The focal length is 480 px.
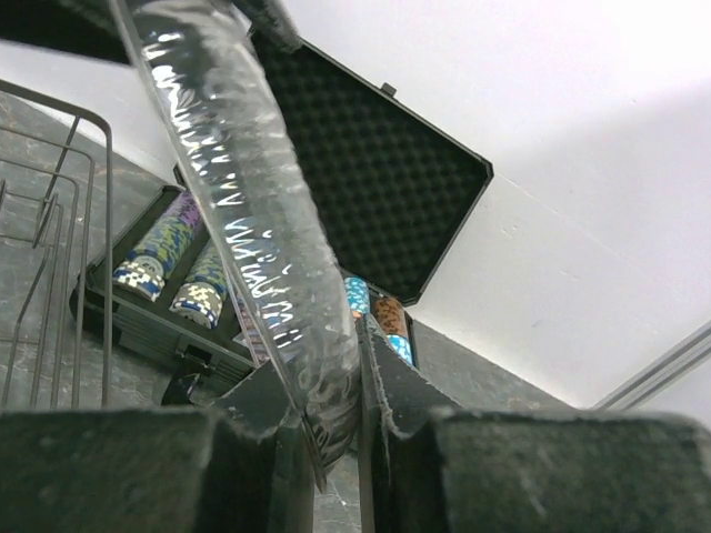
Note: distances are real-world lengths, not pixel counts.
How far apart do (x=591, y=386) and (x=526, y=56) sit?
0.55 metres

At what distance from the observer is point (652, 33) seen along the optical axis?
546 mm

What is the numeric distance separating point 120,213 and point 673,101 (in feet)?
2.17

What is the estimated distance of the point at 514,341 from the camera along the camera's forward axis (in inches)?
30.40

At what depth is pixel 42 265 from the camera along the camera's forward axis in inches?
16.04

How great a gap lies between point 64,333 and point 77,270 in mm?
76

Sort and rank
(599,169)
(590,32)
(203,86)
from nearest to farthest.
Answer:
1. (203,86)
2. (590,32)
3. (599,169)

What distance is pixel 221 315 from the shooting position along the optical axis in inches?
16.05

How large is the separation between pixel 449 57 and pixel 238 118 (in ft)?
1.79

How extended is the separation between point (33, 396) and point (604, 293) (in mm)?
719

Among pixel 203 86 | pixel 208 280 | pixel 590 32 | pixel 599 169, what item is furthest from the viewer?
pixel 599 169

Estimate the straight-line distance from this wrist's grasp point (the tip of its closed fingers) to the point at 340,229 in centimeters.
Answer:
45.3

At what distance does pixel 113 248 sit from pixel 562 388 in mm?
724

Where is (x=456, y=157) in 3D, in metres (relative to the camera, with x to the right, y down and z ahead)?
(0.122, -0.133, 0.589)

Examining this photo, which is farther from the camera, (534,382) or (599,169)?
(534,382)

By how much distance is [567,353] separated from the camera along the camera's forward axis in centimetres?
78.2

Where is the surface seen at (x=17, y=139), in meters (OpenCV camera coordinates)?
(-0.375, -0.141, 0.517)

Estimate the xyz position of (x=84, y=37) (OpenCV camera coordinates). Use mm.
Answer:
(-54, -45, 93)

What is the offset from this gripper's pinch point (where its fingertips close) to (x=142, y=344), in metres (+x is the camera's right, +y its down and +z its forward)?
(-0.164, 0.045, 0.229)

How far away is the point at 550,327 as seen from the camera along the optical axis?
75.6cm

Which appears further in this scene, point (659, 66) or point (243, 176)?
point (659, 66)

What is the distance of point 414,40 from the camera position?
0.55 metres

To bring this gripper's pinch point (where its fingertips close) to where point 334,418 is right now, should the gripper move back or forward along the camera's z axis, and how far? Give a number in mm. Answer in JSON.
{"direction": "back", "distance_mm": 64}

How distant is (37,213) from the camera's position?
455 mm

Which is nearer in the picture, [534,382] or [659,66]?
[659,66]

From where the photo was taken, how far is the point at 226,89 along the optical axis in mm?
81

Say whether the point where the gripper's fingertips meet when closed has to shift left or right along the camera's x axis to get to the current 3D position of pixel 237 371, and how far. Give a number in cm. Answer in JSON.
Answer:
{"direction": "left", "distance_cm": 9.1}
